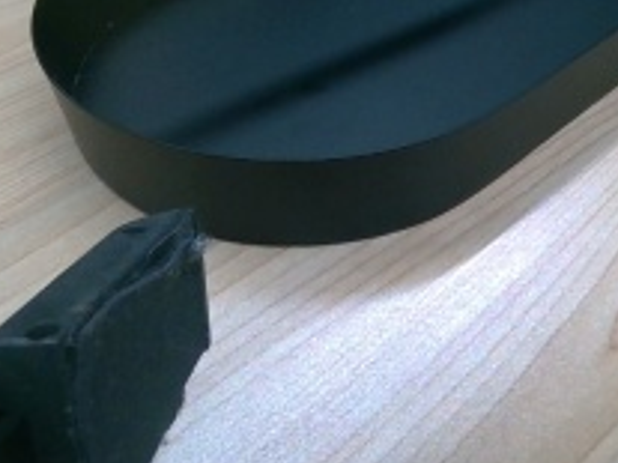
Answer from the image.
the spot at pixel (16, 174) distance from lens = 0.195 meters
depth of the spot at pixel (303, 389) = 0.145 meters
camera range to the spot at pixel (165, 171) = 0.160 meters
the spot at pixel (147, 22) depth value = 0.237 meters
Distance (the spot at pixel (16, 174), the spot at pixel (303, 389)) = 0.108 meters
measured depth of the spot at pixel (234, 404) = 0.144 meters
